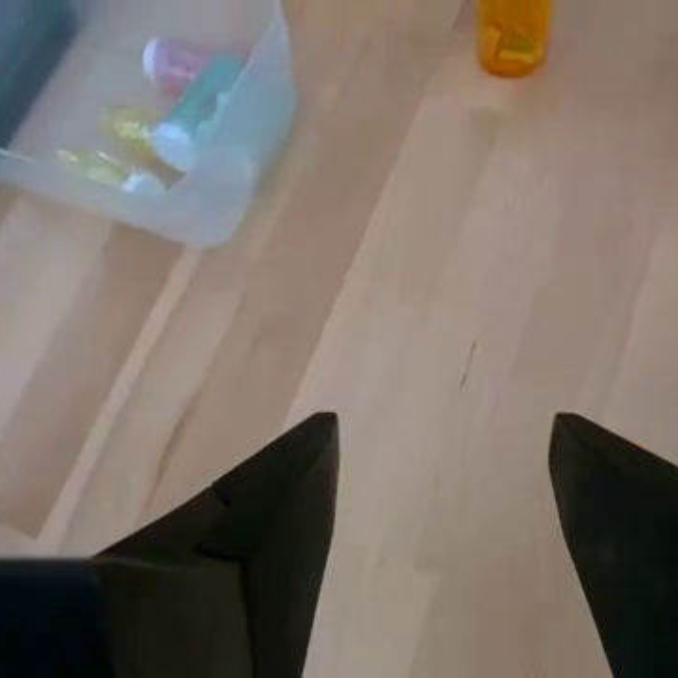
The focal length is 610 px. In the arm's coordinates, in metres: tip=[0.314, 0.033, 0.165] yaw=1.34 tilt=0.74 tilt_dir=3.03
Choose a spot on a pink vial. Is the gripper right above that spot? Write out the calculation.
Pink vial: pixel (176, 59)
Spot straight below the gripper: (455, 536)
Gap right in the picture ~ -0.150 m
Gap up in the picture ~ 0.263 m
Picture right, in the arm's axes = (cos(yaw), sin(yaw)) = (cos(1.34), sin(1.34)) = (0.229, 0.973)
Picture up, in the arm's axes = (-sin(yaw), cos(yaw)) = (-0.973, 0.229)
Move = gap right * picture right + gap up * picture up = -0.150 * (0.229, 0.973) + 0.263 * (-0.973, 0.229) = (-0.290, -0.086) m
New position = tip + move = (0.314, 0.033) + (-0.290, -0.086) = (0.024, -0.053) m
Distance to move = sqrt((-0.290)**2 + (-0.086)**2) = 0.302 m
Lined up (within 0.02 m)? 0.302 >= 0.02, so no
